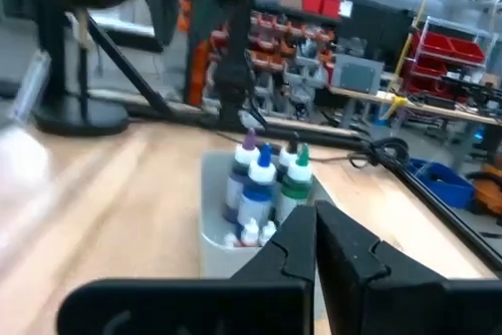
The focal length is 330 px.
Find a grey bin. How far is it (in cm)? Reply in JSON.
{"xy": [224, 259], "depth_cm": 24.7}
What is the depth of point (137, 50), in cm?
334.9
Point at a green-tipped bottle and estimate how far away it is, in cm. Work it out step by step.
Pixel: (297, 179)
Endpoints: (283, 181), (310, 188)
Size in the image = √((310 - 283)² + (188 - 181)²) = 28 px
Physical size ≈ 3.2 cm
Depth = focal length · physical size / size in the image = 330 · 3.2 / 28 = 37.7 cm
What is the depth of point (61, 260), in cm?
29.7
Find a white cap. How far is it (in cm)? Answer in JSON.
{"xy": [251, 229], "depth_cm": 33.7}
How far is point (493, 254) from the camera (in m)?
0.434
